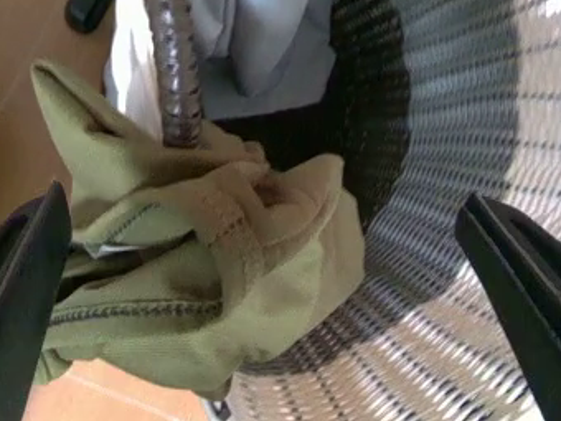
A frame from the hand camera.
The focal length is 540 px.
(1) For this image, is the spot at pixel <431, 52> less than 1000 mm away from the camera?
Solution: yes
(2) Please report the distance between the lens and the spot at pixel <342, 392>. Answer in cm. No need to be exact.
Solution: 43 cm
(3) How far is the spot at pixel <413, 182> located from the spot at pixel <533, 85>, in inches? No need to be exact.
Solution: 7 in
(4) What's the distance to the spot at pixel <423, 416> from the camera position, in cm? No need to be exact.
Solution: 37 cm
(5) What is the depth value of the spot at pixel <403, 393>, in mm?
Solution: 399 mm
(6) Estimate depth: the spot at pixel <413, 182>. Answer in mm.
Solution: 609 mm
